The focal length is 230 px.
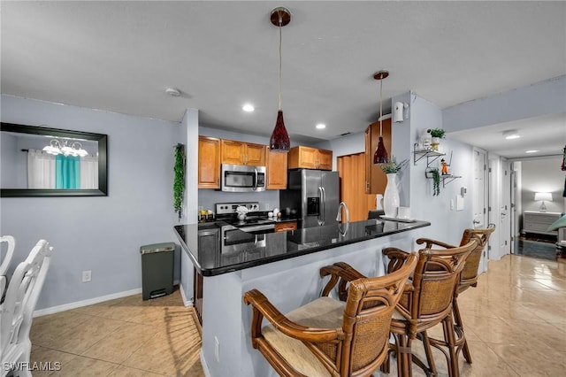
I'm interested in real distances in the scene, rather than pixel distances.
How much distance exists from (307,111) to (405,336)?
2.52 meters

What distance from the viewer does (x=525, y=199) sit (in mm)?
6871

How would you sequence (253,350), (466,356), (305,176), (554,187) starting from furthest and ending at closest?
(554,187)
(305,176)
(466,356)
(253,350)

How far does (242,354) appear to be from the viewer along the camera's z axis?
1183mm

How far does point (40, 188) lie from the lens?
8.59ft

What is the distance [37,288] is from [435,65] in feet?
11.3

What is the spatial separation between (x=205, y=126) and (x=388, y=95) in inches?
107

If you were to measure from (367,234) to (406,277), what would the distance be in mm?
638

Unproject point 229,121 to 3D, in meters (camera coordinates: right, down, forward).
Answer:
(-0.80, -1.00, 3.42)

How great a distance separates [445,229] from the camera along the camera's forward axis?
9.41 ft

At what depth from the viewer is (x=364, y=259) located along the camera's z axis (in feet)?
6.08

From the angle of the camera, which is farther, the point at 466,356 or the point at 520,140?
the point at 520,140

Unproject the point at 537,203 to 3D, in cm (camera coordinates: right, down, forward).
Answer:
(734, 45, 661)

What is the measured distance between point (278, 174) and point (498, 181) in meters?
4.39

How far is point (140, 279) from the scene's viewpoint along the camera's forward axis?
10.5 feet

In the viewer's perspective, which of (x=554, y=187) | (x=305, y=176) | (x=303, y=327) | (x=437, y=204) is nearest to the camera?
(x=303, y=327)

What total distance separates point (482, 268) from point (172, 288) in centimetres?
483

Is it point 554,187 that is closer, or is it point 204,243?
point 204,243

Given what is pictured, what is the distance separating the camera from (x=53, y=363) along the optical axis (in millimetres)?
1889

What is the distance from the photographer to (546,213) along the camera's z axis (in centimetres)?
625

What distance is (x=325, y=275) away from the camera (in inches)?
59.1

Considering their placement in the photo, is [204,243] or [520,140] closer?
[204,243]

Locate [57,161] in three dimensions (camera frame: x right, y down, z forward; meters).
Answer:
(-2.67, -0.32, 2.71)
